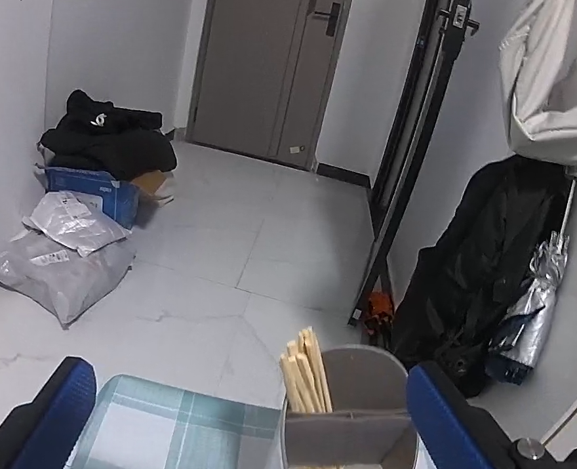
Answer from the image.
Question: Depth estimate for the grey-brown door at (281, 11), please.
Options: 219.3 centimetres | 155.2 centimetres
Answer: 219.3 centimetres

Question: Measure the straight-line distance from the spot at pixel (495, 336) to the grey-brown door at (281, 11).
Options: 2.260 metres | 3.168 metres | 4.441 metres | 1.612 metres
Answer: 2.260 metres

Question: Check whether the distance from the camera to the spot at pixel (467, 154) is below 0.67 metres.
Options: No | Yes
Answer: No

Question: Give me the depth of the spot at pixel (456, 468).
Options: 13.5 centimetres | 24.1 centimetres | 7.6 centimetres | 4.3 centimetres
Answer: 7.6 centimetres

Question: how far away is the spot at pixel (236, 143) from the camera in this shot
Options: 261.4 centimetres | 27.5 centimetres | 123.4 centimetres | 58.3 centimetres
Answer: 261.4 centimetres

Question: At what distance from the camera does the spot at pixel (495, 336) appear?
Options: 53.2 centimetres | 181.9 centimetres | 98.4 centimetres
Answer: 53.2 centimetres

